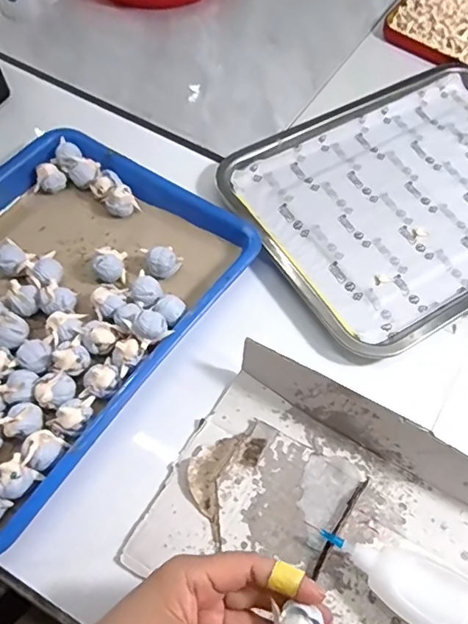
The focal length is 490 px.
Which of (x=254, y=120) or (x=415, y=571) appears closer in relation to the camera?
(x=415, y=571)

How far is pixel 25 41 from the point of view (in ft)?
2.228

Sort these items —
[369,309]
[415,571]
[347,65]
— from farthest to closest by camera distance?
[347,65]
[369,309]
[415,571]

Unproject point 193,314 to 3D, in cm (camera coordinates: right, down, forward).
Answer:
(-3.1, 0.4, 39.3)

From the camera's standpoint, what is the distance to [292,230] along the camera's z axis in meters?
0.466

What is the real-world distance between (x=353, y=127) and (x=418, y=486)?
0.375m

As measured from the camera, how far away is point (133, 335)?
38.4cm

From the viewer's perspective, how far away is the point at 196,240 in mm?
462

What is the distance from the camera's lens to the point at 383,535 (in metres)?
0.321

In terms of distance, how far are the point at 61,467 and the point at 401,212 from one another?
0.372 meters

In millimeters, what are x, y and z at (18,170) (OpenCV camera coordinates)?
(-199, -128, 500)

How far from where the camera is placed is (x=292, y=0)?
0.646 meters

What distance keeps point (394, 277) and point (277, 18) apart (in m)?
0.379

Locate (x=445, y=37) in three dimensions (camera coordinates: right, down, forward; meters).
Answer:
(0.251, -0.319, 0.594)

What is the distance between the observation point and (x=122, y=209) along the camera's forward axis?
474 millimetres

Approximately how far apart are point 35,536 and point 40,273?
0.681ft

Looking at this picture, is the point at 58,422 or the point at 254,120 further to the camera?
the point at 254,120

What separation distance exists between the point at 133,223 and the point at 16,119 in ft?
0.745

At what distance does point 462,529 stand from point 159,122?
49.1cm

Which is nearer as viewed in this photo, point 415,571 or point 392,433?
point 415,571

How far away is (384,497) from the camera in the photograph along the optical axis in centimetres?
33.2

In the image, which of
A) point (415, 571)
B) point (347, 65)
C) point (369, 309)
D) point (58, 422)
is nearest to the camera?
point (415, 571)

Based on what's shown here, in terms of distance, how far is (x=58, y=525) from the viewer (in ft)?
1.111
